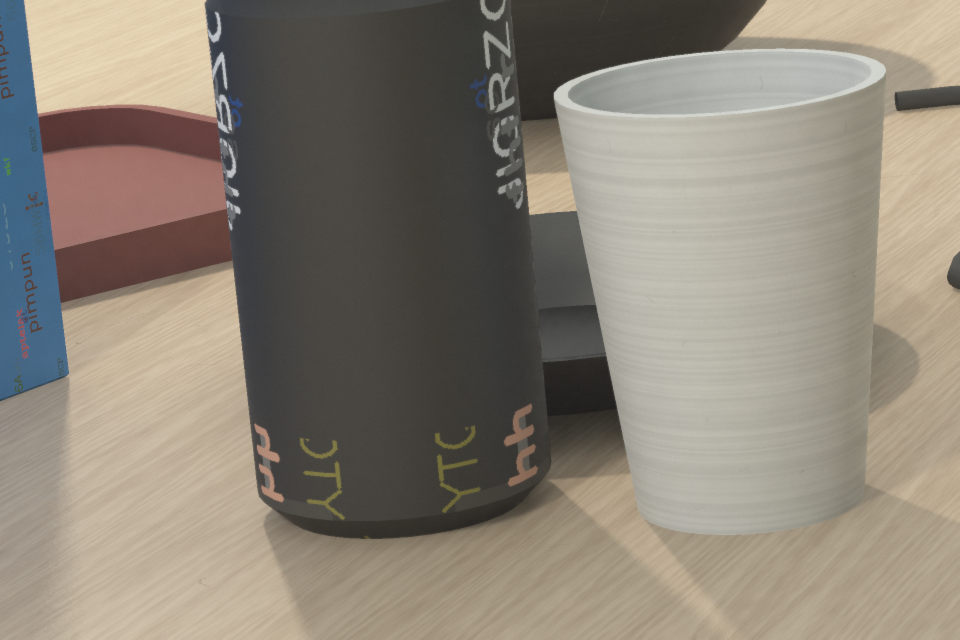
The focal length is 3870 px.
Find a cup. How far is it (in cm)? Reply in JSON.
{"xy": [734, 276], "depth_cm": 79.6}
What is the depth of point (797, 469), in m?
0.81
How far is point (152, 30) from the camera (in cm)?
150.2
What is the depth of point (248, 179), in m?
0.82
